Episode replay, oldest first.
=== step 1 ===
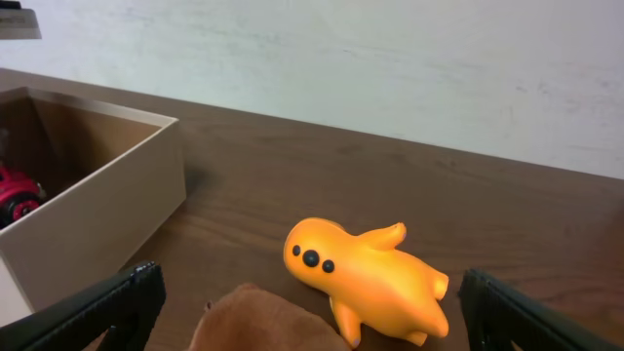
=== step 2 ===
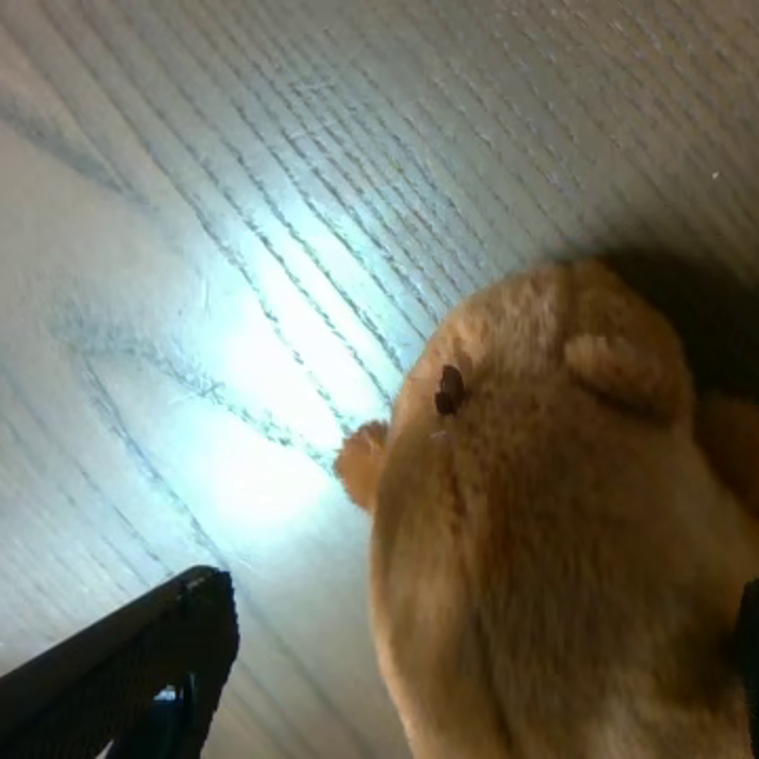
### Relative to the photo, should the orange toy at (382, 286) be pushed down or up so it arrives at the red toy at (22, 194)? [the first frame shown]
Up.

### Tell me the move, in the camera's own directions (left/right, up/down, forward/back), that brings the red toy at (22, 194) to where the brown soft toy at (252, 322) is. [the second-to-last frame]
Right by 0.237 meters, down by 0.071 meters, back by 0.105 meters.

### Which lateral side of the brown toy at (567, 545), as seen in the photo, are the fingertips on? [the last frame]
Left.

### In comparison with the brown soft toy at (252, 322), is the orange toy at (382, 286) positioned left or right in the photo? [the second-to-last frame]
Right.

